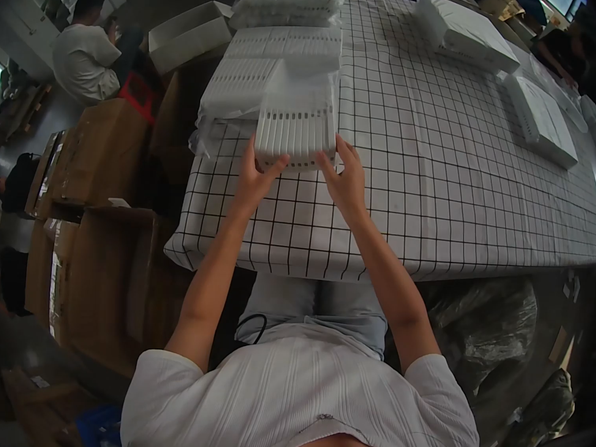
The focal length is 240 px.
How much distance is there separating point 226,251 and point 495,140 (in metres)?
0.759

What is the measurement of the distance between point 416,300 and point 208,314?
0.340m

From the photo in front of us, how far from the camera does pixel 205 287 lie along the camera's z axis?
14.61 inches

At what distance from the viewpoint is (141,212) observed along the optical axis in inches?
24.82

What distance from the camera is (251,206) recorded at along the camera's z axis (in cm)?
40.3

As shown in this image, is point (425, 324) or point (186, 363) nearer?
point (186, 363)

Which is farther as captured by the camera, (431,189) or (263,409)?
(431,189)

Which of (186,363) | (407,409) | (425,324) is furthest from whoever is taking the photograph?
(425,324)

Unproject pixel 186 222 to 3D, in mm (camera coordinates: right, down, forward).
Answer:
(-243, -3, 492)

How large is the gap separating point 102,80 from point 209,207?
106.6 cm

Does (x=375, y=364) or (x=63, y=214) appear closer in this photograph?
(x=375, y=364)

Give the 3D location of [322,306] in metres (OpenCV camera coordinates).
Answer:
(0.059, 0.201, 0.563)

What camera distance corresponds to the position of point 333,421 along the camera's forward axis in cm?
17.2

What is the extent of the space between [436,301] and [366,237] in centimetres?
38.4

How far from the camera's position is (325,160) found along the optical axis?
15.19 inches

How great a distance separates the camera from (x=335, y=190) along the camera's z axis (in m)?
0.370

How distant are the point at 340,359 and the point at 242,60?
0.662 m

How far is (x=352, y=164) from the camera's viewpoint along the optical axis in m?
0.370

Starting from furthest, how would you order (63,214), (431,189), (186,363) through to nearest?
(63,214)
(431,189)
(186,363)

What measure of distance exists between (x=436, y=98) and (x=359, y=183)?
17.61 inches

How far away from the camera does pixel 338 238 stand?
470 millimetres

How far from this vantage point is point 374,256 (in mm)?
363

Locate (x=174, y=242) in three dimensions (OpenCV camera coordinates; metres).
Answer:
(-0.276, 0.041, 0.493)
